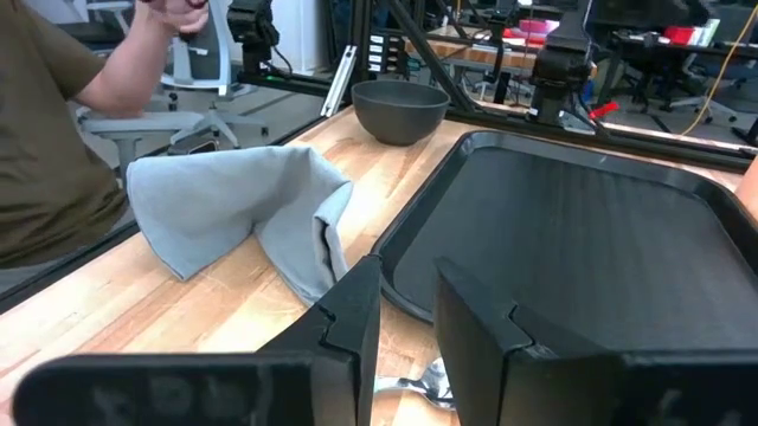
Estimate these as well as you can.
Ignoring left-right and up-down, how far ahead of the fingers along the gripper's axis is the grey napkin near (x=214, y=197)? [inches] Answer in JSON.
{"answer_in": 7.6}
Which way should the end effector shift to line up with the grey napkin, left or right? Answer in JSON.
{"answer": "left"}
